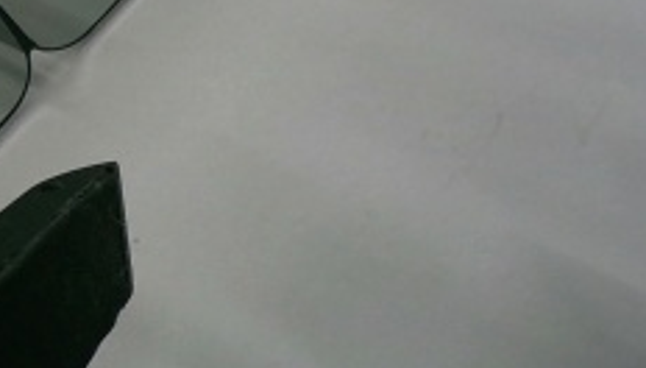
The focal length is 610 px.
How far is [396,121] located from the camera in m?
0.139

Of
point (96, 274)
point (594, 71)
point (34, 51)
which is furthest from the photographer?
point (34, 51)

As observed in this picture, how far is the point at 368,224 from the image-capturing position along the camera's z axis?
0.129 metres

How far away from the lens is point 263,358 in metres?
0.119

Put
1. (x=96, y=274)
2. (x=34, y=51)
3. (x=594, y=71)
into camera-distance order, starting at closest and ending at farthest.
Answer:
(x=96, y=274), (x=594, y=71), (x=34, y=51)

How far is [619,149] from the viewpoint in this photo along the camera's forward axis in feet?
0.423

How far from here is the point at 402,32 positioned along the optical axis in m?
0.150

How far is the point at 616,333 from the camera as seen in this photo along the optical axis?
0.370ft

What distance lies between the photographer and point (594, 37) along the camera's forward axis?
0.467 ft

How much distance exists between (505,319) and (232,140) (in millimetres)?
71

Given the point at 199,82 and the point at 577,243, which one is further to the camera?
the point at 199,82

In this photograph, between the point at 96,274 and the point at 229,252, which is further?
the point at 229,252

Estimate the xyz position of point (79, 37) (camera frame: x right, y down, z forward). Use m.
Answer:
(-0.064, -0.039, 0.160)

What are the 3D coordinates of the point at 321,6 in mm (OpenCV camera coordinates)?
(0, -47, 157)

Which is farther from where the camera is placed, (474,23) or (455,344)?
(474,23)

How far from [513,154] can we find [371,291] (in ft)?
0.143

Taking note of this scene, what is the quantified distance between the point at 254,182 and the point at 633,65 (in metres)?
0.092

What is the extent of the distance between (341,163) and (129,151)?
0.050 m

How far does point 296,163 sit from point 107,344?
0.176ft

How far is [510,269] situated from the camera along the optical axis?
0.121m

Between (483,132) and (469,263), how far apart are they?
1.22 inches

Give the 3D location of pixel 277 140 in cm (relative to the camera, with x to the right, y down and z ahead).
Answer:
(-1.0, -1.0, 14.0)

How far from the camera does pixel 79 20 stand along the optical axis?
0.162m
